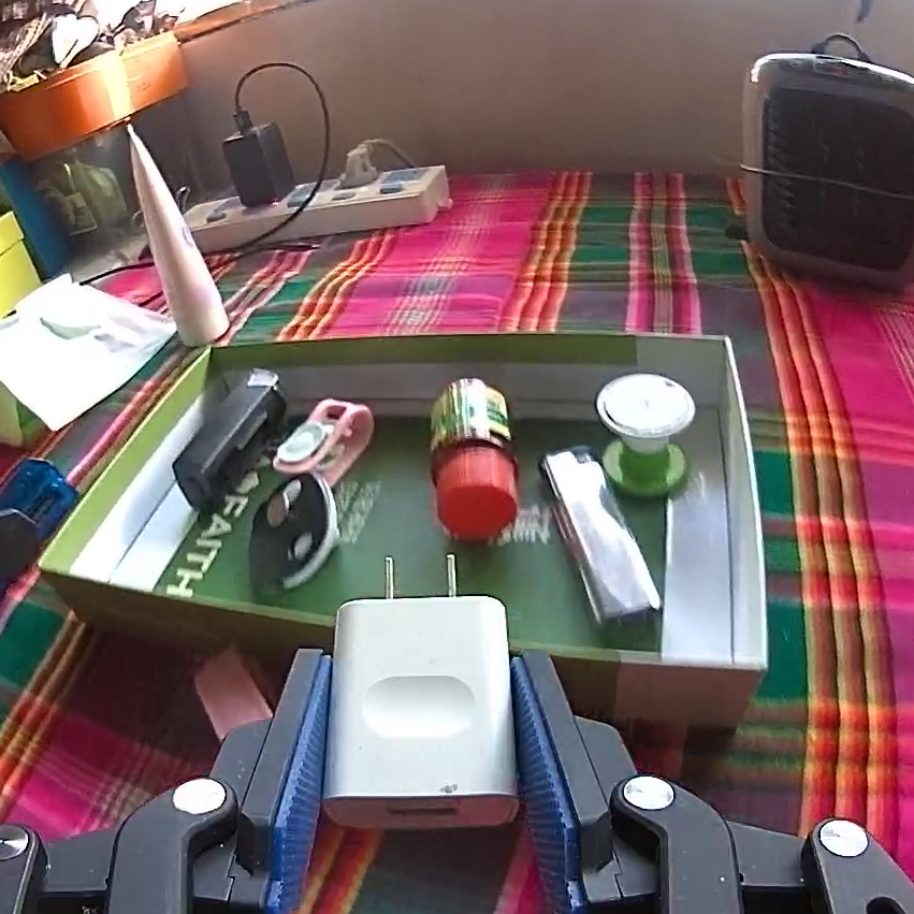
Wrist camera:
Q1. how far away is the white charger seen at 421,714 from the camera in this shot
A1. The depth is 0.105m.

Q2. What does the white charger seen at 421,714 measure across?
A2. About 0.030m.

